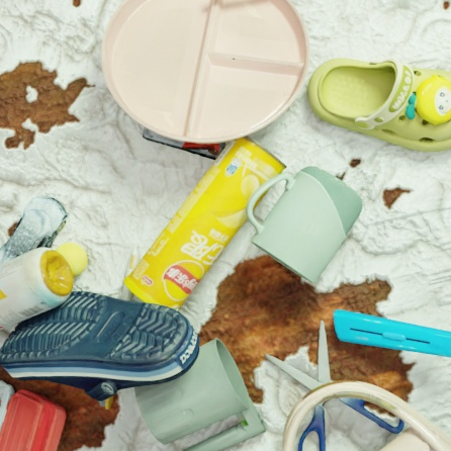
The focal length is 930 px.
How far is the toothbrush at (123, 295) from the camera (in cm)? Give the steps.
Edge pixels: (134, 245), (108, 409)
True span parallel to the image plane: about 19.0 cm
Span in pixels = sqrt((134 - 108)^2 + (409 - 245)^2) = 166 px
Depth = focal length * true span / span in pixels = 930 * 19.0 / 166 = 106.4 cm
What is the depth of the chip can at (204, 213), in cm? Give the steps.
Edge pixels: (261, 148), (145, 302)
True span parallel to the image plane: about 21.3 cm
Span in pixels = sqrt((261 - 145)^2 + (302 - 148)^2) = 193 px
Depth = focal length * true span / span in pixels = 930 * 21.3 / 193 = 102.6 cm
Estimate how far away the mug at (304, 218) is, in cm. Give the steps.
Edge pixels: (330, 173), (275, 260)
True span parallel to the image plane: about 11.0 cm
Span in pixels = sqrt((330 - 275)^2 + (260 - 173)^2) = 103 px
Depth = focal length * true span / span in pixels = 930 * 11.0 / 103 = 99.3 cm
